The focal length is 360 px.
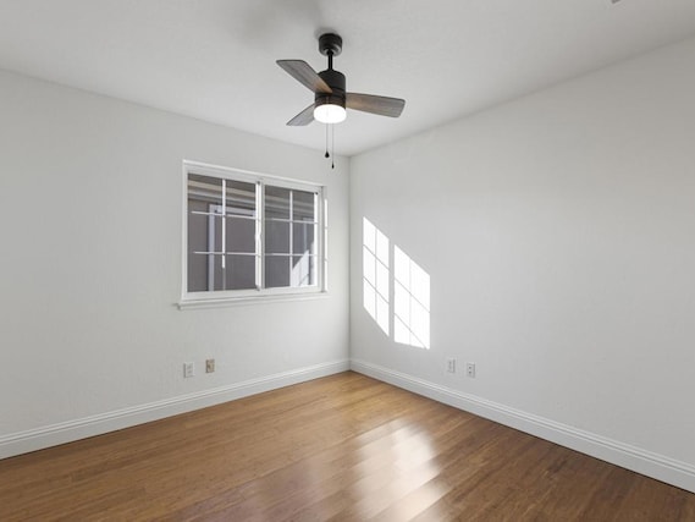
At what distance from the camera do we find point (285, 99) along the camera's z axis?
109 inches

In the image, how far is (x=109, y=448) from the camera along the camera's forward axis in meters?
2.48

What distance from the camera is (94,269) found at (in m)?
2.64

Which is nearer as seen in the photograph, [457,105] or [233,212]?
[457,105]

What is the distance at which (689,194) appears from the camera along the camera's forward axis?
207 cm

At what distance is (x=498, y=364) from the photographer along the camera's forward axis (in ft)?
9.55

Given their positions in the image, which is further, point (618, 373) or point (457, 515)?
point (618, 373)

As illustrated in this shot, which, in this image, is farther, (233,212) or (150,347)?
(233,212)

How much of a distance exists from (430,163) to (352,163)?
112 centimetres

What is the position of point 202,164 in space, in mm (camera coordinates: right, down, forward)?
(-1279, -848, 3185)

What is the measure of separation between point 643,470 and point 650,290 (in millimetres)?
1075

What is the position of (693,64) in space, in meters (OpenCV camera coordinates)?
(1.92, -1.09, 2.06)

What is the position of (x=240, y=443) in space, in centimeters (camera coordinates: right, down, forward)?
(-76, 129, 257)

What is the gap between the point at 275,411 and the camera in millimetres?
3096

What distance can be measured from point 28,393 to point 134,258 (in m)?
1.10

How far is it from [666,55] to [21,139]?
13.2ft

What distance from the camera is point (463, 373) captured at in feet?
10.3

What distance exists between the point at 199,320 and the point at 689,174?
3522 mm

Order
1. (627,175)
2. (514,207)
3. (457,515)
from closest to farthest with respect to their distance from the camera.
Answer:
(457,515) < (627,175) < (514,207)

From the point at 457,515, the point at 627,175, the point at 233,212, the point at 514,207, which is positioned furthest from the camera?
the point at 233,212

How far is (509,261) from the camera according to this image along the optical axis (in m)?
2.84

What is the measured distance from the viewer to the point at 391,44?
6.90 ft

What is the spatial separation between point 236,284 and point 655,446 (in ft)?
10.8
